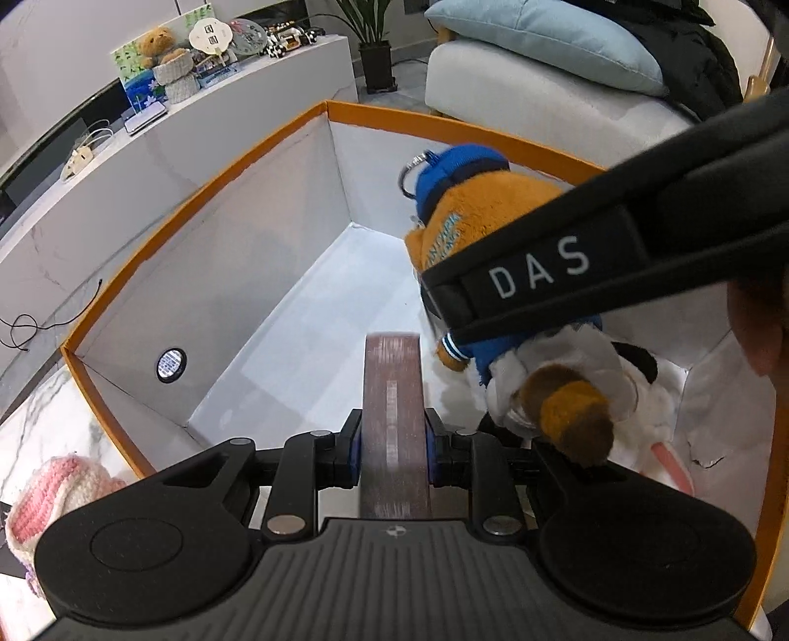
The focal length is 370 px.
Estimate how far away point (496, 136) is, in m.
0.154
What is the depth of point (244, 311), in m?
0.237
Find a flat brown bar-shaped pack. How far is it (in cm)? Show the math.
Position in the image: (392, 385)
Endpoints: (362, 426), (424, 426)
Span in pixels = 424 − 362 = 62 px
Real span ≈ 2.0 cm
Depth = focal length × real span / span in pixels = 370 × 2.0 / 62 = 11.9 cm
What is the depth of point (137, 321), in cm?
16.5
